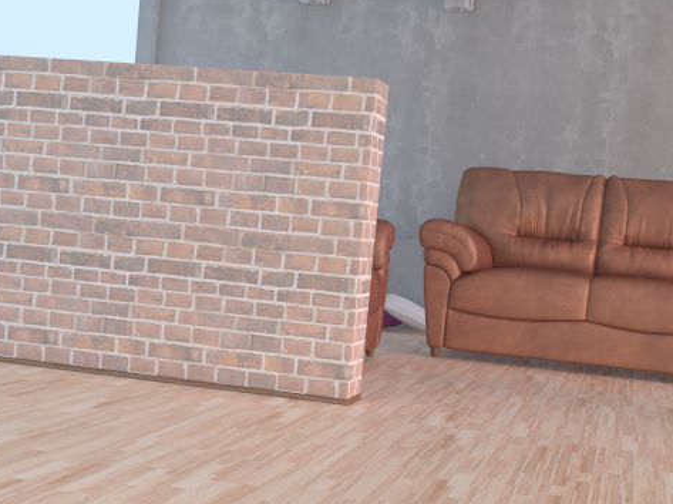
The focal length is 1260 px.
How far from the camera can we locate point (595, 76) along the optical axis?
7.51 metres

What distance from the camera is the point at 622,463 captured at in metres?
3.47

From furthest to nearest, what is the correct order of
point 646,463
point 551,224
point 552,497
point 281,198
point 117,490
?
1. point 551,224
2. point 281,198
3. point 646,463
4. point 552,497
5. point 117,490

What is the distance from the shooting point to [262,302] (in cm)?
417

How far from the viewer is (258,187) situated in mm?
4171

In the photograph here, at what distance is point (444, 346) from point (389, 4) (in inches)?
105

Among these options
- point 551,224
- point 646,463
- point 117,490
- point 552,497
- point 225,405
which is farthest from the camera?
point 551,224

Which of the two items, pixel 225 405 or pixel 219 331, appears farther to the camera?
pixel 219 331

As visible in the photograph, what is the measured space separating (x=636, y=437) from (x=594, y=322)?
1.86m

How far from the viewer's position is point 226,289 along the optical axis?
13.8 ft

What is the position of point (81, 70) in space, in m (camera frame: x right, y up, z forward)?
(-0.86, 0.61, 4.31)

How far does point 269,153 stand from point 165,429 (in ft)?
3.84

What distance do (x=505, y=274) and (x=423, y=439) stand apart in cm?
244

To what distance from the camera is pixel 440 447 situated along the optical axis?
136 inches

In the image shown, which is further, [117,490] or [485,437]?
[485,437]

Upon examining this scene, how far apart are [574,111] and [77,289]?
406cm

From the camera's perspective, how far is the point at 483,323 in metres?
5.92

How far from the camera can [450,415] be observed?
4.10 m

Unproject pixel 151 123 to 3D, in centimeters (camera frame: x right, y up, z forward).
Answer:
(-62, 43, 426)

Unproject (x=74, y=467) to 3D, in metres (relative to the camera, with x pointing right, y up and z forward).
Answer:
(-0.58, -0.47, 2.74)

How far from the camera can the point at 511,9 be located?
7.62 m

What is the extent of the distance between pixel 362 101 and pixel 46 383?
135 cm

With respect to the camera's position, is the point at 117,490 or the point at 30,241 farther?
the point at 30,241
